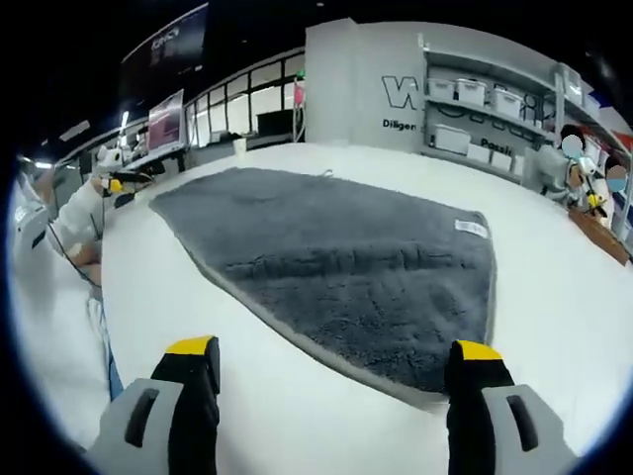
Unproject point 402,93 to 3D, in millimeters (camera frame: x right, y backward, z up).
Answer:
(928, -1984, 1916)

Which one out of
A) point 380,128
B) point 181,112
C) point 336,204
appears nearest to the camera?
point 336,204

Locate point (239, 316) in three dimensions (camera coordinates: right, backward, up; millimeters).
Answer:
(-71, -151, -56)

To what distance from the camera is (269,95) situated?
3.372 meters

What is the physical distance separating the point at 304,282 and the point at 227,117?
587.8 centimetres

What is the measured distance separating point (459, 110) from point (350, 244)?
8.805 feet

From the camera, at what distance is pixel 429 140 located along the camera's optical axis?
2.107m

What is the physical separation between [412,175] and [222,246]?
51.6cm

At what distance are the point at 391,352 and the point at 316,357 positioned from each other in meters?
0.049

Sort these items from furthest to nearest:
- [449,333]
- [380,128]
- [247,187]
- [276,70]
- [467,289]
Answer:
[276,70] → [380,128] → [247,187] → [467,289] → [449,333]

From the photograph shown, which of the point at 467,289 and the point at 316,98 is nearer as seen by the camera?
the point at 467,289

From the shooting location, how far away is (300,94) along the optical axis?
231.3 cm

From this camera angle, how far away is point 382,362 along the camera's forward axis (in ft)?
0.366

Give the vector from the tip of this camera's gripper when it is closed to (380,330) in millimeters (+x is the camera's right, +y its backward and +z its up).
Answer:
(24, -3, -1)

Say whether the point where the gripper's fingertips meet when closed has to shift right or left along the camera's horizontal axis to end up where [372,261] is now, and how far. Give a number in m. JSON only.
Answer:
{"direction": "right", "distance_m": 0.029}

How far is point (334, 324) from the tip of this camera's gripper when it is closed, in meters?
0.012

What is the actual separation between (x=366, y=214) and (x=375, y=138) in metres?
2.685

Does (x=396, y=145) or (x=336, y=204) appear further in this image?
(x=396, y=145)

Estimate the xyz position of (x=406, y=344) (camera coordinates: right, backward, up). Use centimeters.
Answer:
(5.1, -11.8, -6.4)

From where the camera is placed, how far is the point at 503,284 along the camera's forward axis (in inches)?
6.61

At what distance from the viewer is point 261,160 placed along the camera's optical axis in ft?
2.458

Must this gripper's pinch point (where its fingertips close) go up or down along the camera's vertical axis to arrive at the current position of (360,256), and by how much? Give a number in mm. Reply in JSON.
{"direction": "up", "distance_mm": 46}

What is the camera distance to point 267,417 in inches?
3.42

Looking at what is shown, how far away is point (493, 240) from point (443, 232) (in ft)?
0.332

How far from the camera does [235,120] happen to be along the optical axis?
4.141 metres

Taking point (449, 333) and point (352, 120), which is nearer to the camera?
point (449, 333)

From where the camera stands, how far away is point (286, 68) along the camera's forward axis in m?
2.883
